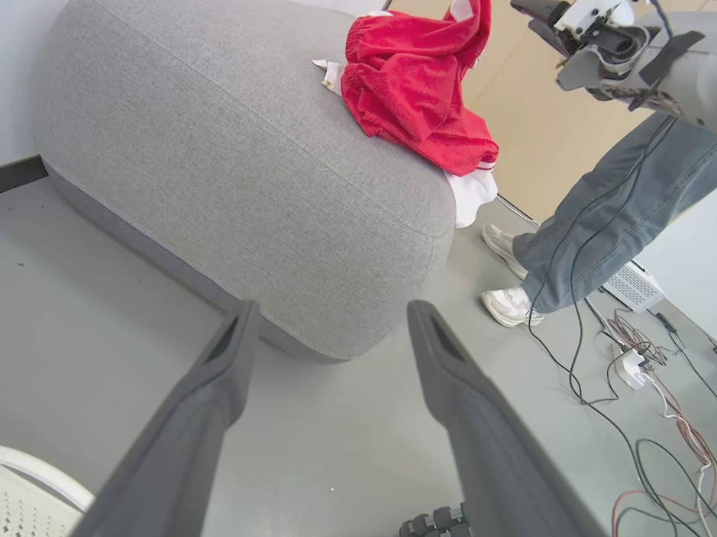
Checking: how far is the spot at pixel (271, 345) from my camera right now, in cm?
61.4
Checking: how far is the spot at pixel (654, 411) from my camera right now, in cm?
122.2
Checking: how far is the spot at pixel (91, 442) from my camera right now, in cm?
39.4
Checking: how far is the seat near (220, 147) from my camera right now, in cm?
38.9
